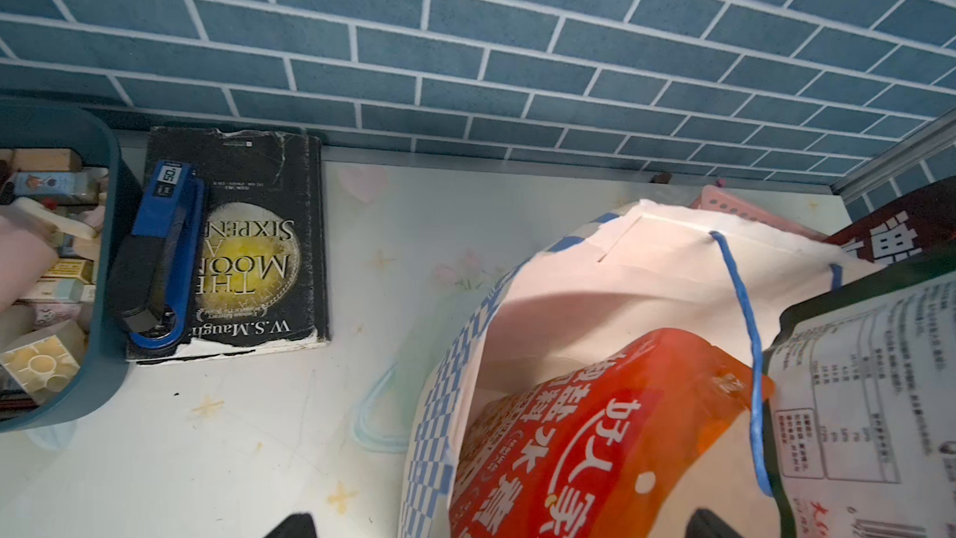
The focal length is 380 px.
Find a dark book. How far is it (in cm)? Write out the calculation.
Location: (260, 281)
Edges: (228, 133), (228, 354)
Size in the image = 354 - 133 = 221 px
Actual size ~ 21.3 cm
Distance = focal length * actual size / size in the image = 380 * 21.3 / 221 = 36.6 cm
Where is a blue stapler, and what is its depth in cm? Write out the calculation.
Location: (150, 281)
Edges: (140, 346), (171, 161)
Size in the image = sqrt((171 - 140)**2 + (346 - 161)**2) = 188 px
Actual size ~ 14.7 cm
Distance = focal length * actual size / size in the image = 380 * 14.7 / 188 = 29.7 cm
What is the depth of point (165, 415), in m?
0.317
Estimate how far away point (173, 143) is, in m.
0.368
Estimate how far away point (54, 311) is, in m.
0.304
